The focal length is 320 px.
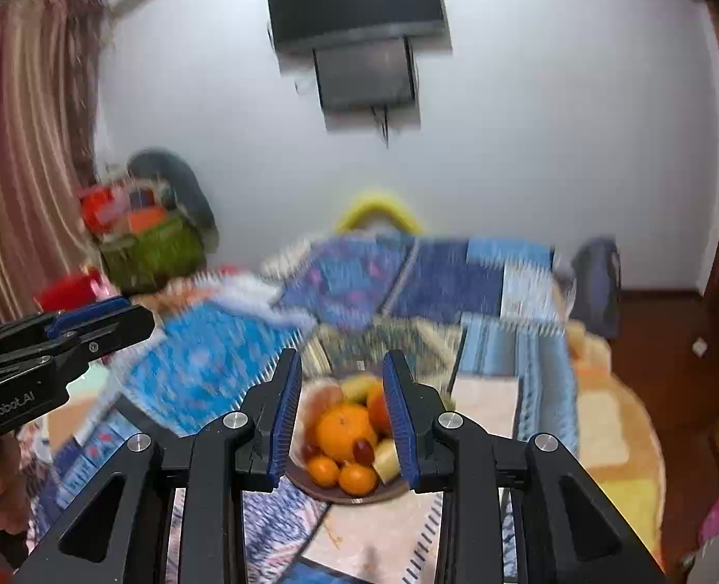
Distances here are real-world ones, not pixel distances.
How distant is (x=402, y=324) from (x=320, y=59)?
1156 mm

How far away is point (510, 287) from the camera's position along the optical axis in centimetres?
56.4

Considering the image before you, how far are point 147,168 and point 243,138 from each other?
0.572 meters

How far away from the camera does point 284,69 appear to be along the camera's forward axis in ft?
3.857

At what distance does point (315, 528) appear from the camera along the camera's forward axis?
0.252 meters

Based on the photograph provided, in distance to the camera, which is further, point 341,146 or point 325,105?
point 341,146

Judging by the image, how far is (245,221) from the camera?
1.590m

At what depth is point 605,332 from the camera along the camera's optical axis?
1115 mm

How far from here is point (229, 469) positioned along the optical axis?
0.196 ft

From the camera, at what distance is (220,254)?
1724mm

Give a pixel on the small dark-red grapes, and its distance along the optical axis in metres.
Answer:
(362,450), 0.285 metres

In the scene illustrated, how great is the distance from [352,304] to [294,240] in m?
1.088

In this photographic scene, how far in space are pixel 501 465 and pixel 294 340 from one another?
1.524 feet

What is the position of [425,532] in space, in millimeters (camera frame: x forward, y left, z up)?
(243, -68, -232)

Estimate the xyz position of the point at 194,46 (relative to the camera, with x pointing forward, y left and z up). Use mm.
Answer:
(1136, 825, 1267)

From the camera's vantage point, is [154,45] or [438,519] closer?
[438,519]

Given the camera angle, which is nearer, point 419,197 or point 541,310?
point 541,310

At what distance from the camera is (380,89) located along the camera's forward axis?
109.9 centimetres
